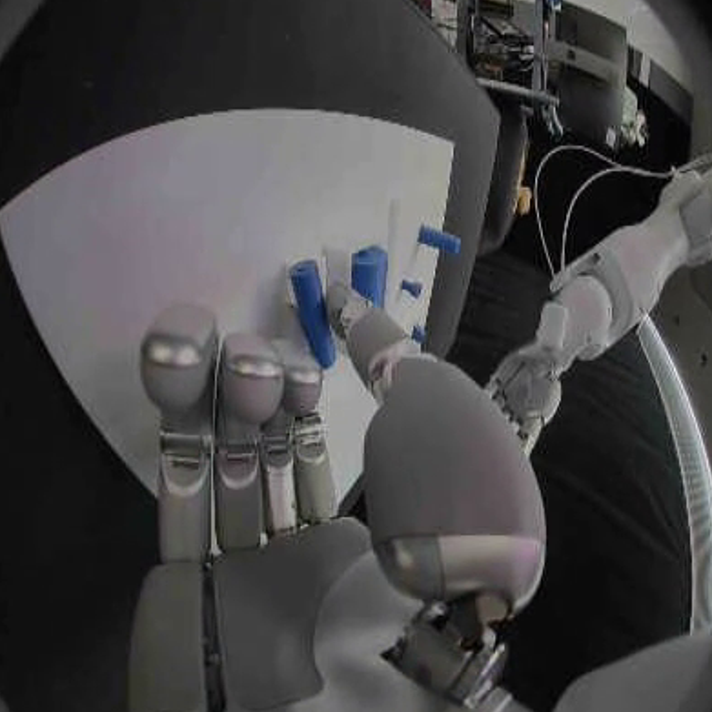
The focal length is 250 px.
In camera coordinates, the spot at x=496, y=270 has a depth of 206.1 cm.
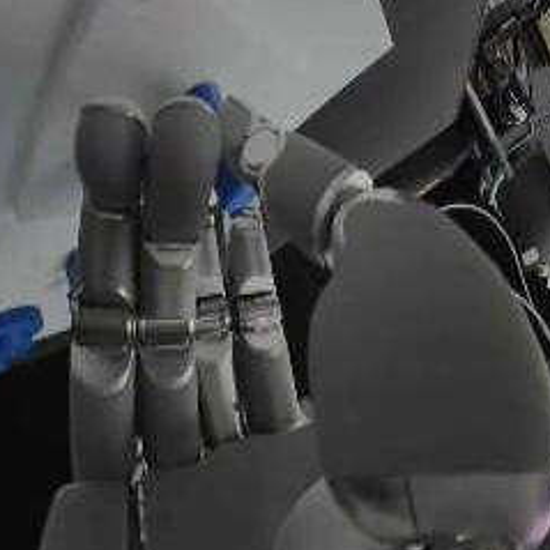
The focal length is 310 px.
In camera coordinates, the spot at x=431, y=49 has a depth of 19.2 cm.
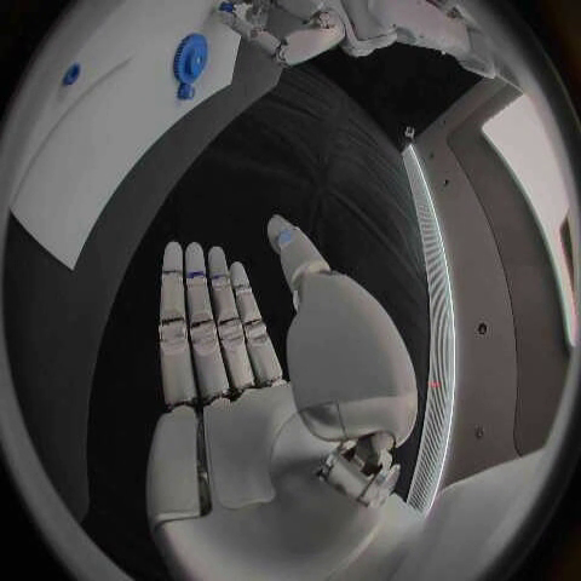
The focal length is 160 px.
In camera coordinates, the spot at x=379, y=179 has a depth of 128.7 cm.
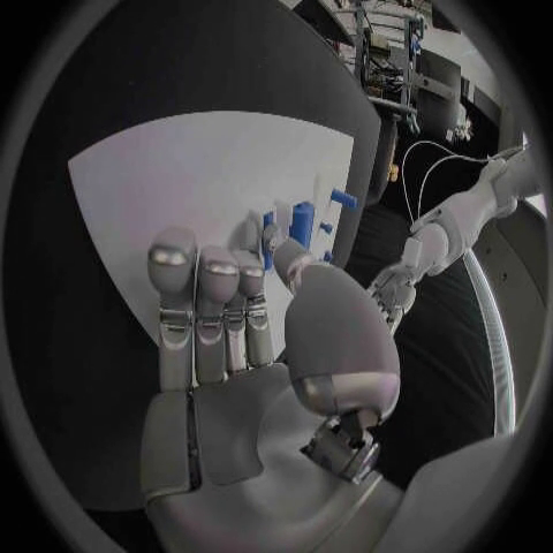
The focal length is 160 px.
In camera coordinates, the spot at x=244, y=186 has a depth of 11.2 cm.
